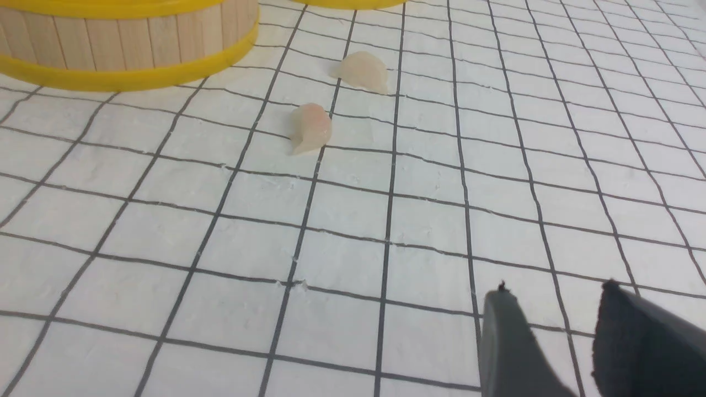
- est. distance the point at column 648, row 32 to the point at column 329, row 341 (centimetres): 55.3
- estimated depth of the point at column 319, row 23 (centimetres): 47.6
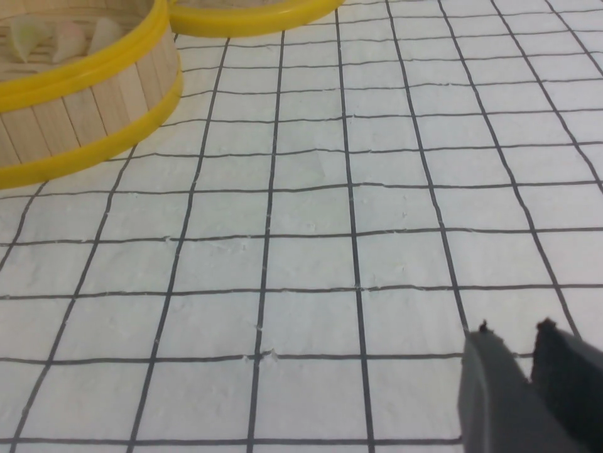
- est. distance the steamer near column 37, row 119 to the point at column 87, row 343 (centimetres): 15.5
- estimated depth of the point at column 458, row 253 (centimetres): 30.1
